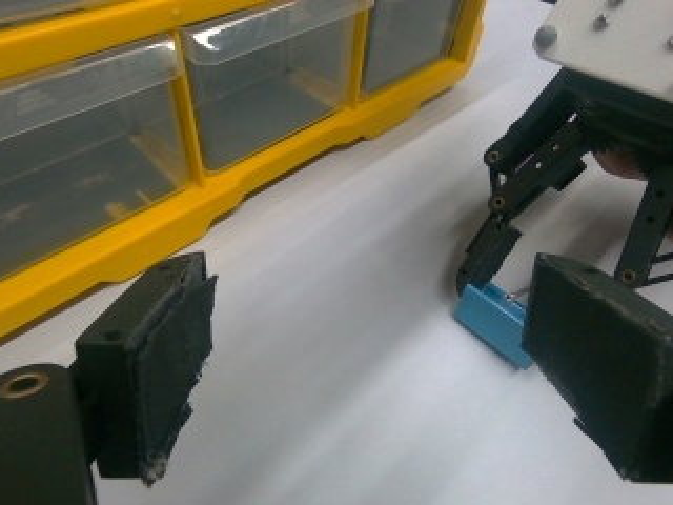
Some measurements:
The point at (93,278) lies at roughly 21 cm from the camera.
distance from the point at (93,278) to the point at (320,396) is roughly 12 cm
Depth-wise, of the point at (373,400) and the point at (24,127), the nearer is the point at (24,127).
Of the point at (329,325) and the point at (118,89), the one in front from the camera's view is the point at (118,89).
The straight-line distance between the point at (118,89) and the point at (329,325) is 14 cm.
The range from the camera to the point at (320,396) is 20 cm.
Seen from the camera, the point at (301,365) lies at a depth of 20 cm.
